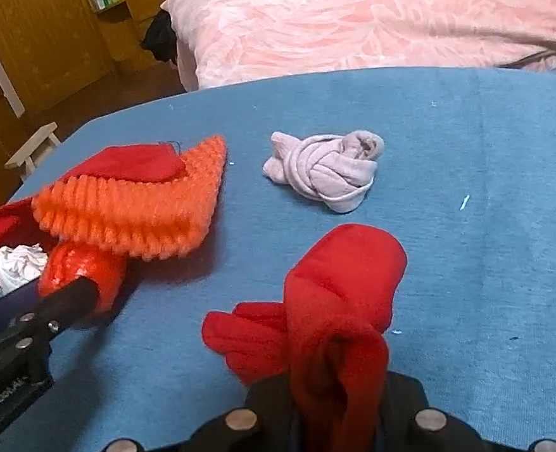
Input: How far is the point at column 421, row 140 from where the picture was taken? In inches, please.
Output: 9.6 in
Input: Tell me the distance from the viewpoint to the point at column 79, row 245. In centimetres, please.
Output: 18.4 cm
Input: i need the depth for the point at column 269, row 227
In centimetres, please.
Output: 22.4 cm
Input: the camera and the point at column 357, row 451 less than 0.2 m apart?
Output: yes
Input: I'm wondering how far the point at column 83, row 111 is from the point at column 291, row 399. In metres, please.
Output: 2.983 m
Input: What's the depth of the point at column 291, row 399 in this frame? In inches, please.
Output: 3.3 in
